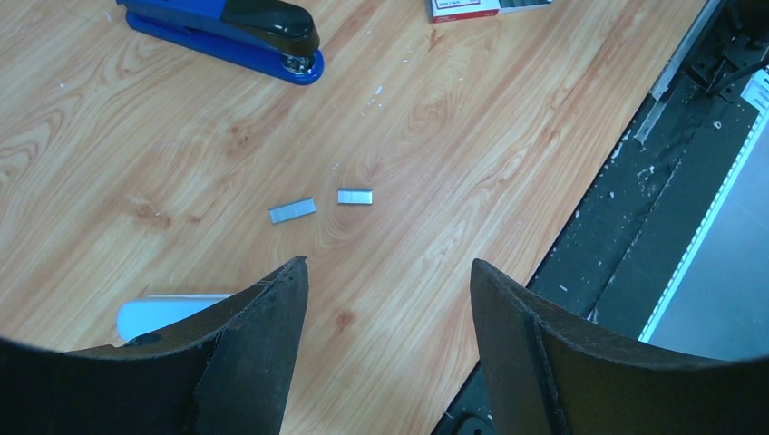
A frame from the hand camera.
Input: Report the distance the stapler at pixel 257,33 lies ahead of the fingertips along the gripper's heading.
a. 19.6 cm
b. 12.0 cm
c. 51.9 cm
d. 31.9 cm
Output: a.
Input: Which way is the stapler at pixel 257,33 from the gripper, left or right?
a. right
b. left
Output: b.
